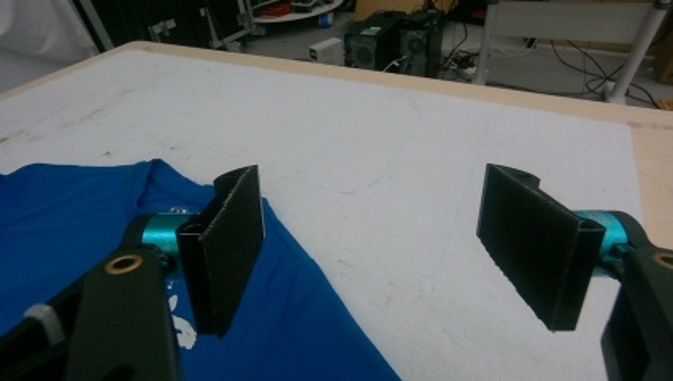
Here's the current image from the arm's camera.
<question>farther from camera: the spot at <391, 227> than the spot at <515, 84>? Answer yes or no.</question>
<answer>no</answer>
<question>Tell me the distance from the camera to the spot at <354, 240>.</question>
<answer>25.8 centimetres</answer>
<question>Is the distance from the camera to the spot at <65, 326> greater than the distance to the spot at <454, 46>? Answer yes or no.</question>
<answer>no</answer>
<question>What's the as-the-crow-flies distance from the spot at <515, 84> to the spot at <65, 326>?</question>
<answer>205.9 centimetres</answer>
